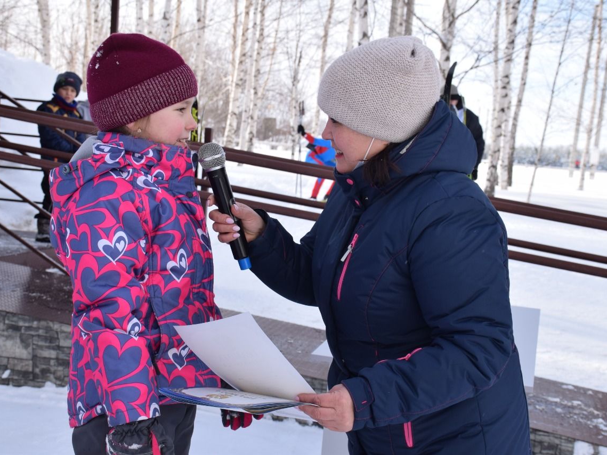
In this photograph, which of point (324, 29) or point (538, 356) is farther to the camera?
point (324, 29)

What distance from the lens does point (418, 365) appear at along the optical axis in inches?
43.9

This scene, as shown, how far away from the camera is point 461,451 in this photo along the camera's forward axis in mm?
1232

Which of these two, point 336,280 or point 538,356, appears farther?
point 538,356

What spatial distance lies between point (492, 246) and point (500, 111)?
13.5 metres

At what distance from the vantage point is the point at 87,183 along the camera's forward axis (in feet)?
4.39

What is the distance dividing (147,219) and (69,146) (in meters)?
4.83

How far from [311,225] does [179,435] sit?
23.5ft

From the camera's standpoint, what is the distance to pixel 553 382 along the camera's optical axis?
119 inches

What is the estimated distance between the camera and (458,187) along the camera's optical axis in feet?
3.98

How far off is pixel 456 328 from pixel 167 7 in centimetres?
1486

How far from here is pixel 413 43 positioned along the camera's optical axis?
1.26m

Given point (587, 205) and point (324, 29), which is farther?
point (324, 29)

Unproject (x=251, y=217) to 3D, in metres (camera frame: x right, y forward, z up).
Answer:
(-0.15, 1.61, 0.03)

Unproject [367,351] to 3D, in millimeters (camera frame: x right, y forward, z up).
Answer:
(147, 1321, -284)

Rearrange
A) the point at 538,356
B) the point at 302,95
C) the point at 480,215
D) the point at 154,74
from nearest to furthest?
the point at 480,215
the point at 154,74
the point at 538,356
the point at 302,95

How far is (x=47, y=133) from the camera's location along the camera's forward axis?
5.48 meters

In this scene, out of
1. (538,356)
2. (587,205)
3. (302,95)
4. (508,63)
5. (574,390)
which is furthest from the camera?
(302,95)

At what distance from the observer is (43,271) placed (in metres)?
4.00

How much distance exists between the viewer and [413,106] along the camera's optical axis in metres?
1.25

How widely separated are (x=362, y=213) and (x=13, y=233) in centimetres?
334

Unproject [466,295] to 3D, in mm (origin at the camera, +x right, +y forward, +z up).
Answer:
(319, 1125, -133)

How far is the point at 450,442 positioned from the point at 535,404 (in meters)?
1.66
